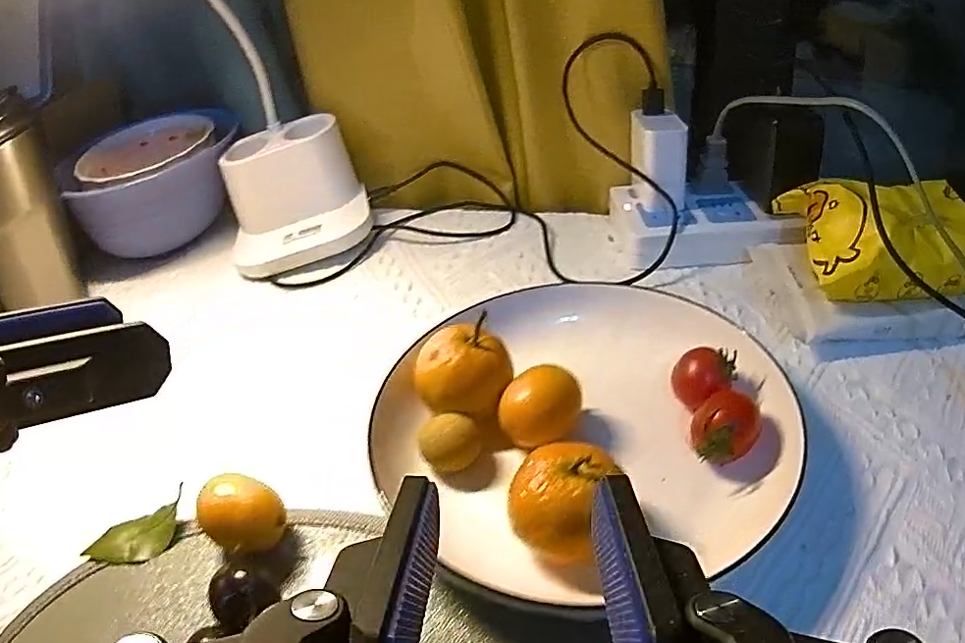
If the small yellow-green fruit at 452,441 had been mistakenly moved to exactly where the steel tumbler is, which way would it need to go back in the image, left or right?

Right

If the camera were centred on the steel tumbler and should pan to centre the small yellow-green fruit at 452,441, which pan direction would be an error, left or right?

Left

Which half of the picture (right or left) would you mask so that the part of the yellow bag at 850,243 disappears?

Right

